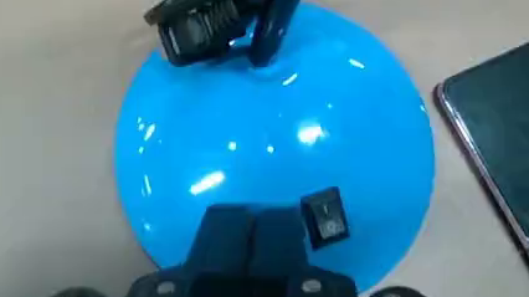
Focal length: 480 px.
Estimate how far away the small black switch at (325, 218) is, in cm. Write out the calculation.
Real size ~ 1.9 cm
Endpoints: (318, 192), (332, 242)
Apparent size = sqrt((332 - 318)**2 + (242 - 192)**2) = 52 px
Depth = focal length * real size / apparent size = 480 * 1.9 / 52 = 17.5 cm
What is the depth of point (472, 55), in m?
0.25
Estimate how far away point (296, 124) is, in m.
0.21
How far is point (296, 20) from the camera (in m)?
0.23
